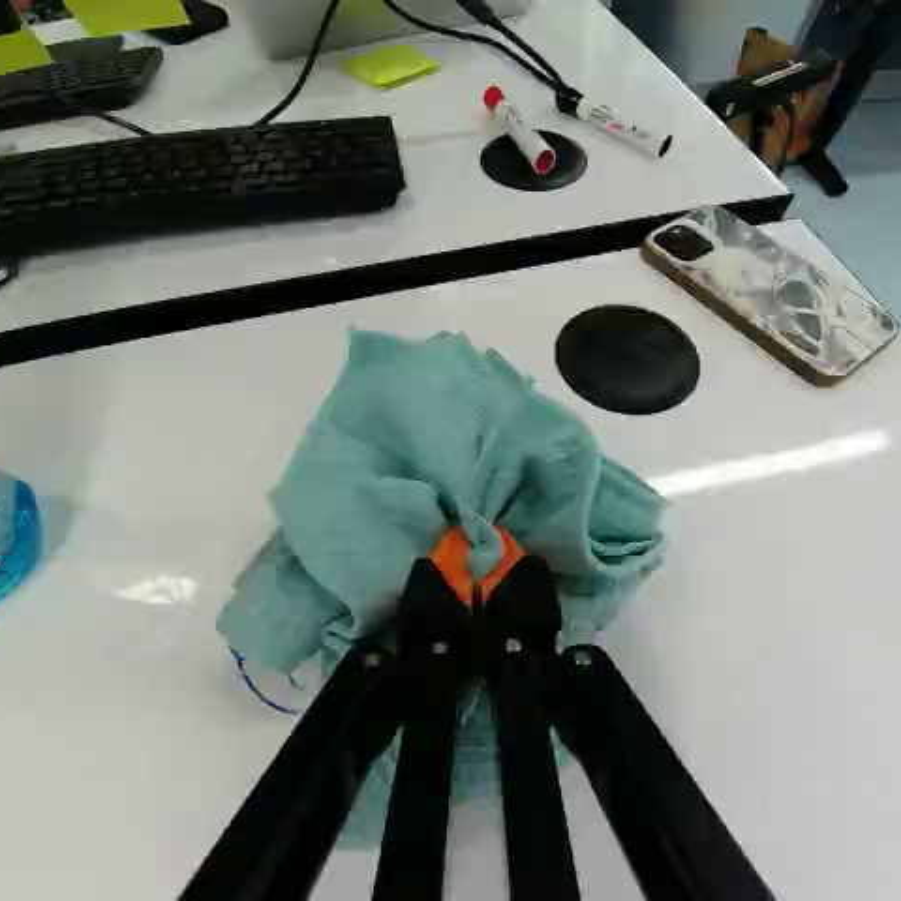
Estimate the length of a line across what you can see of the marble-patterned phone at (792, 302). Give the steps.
True size ≈ 16.0 cm
Endpoints: (679, 218), (869, 359)
Size in pixels = sqrt((869 - 679)^2 + (359 - 218)^2) = 237 px
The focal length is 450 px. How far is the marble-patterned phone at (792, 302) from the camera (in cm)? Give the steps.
Depth = focal length * true size / size in pixels = 450 * 16.0 / 237 = 30.4 cm
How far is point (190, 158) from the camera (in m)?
0.34
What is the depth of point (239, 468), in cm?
24.9
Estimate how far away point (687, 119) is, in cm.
41.2
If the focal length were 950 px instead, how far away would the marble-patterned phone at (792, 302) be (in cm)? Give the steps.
Depth = focal length * true size / size in pixels = 950 * 16.0 / 237 = 64.1 cm
